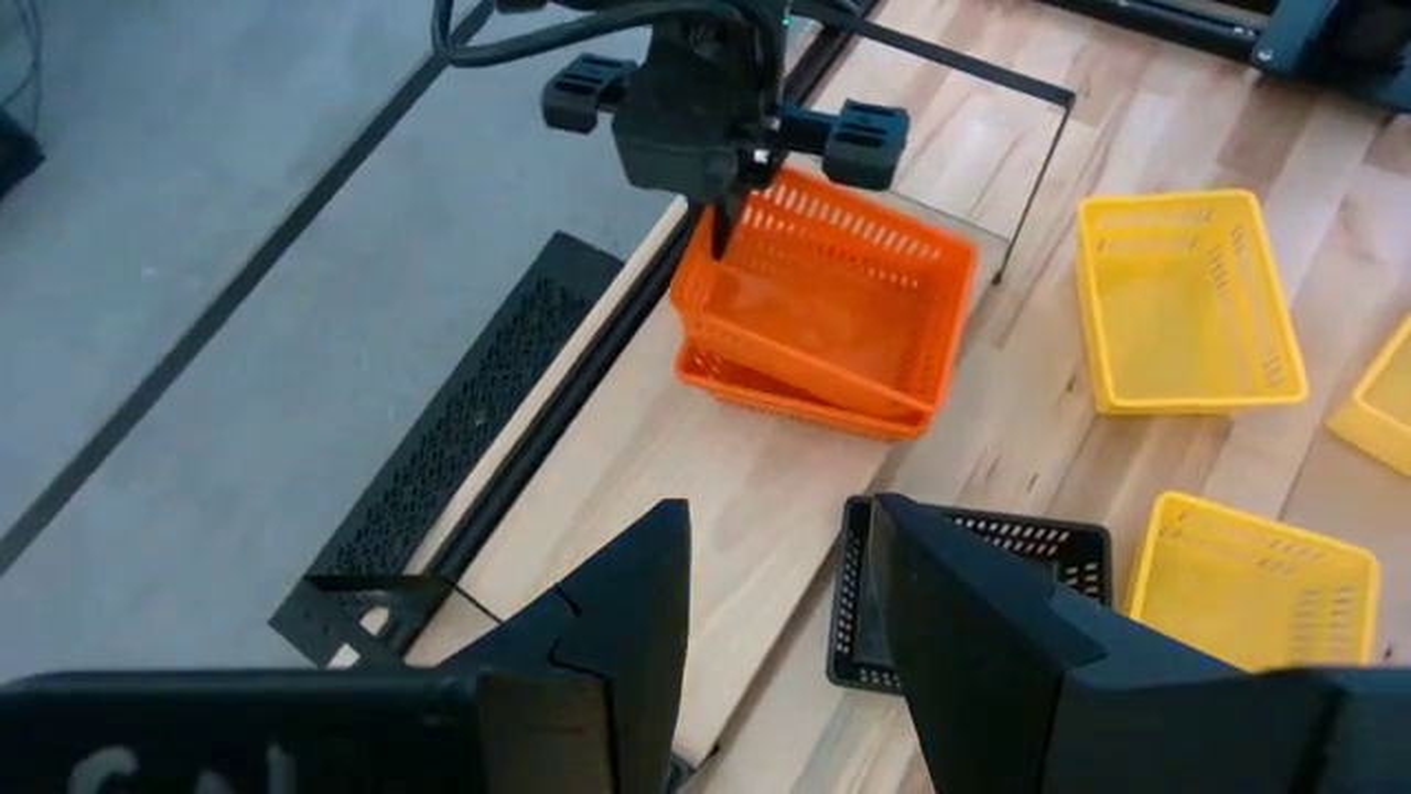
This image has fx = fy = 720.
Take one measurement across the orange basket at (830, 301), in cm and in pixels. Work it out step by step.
Actual size ≈ 17.1 cm
Edges: (692, 235), (954, 346)
Size in the image = √((954 − 692)² + (346 − 235)²) = 285 px
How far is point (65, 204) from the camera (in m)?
1.978
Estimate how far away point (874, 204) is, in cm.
44.9
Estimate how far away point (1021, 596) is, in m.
0.072
